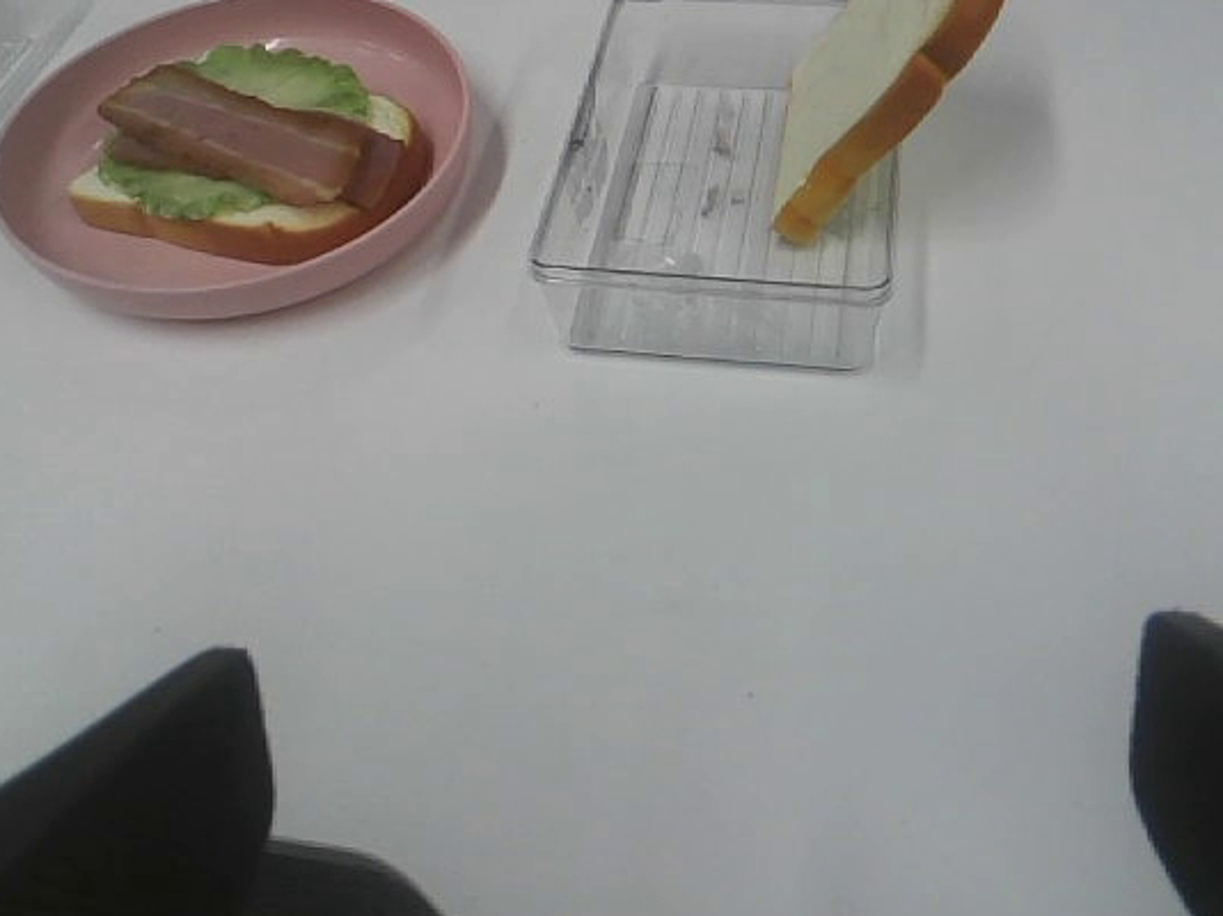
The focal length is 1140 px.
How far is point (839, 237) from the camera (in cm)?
47.8
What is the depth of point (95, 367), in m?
0.458
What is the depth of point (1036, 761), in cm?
33.9
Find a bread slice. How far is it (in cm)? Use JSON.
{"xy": [919, 17], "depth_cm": 41.3}
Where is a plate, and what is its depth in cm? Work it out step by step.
Pixel: (136, 275)
Edges: (6, 233), (466, 79)
Size in the image = sqrt((466 - 6)**2 + (233 - 79)**2) = 485 px
Actual size ~ 19.8 cm
Distance = focal length * actual size / size in the image = 1140 * 19.8 / 485 = 46.5 cm
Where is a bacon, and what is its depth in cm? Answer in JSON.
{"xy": [308, 156], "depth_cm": 47.0}
